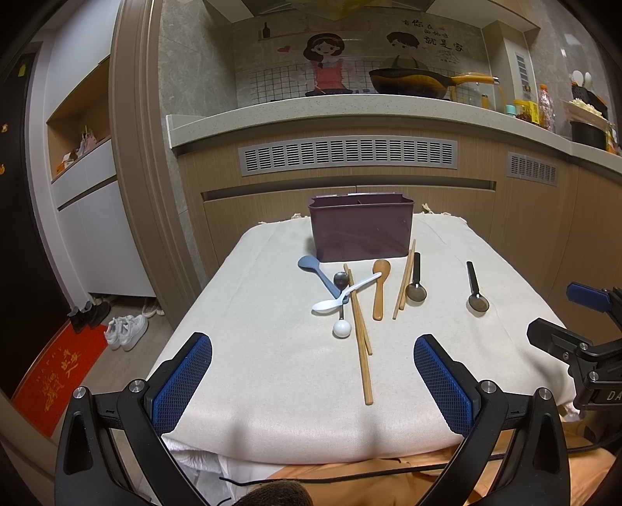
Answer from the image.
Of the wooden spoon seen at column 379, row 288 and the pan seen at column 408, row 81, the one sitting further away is the pan.
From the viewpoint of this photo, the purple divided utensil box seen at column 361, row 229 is 402 millimeters away.
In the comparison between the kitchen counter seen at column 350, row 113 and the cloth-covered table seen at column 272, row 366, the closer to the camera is the cloth-covered table.
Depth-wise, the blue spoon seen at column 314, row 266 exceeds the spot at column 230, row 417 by 227 millimeters.
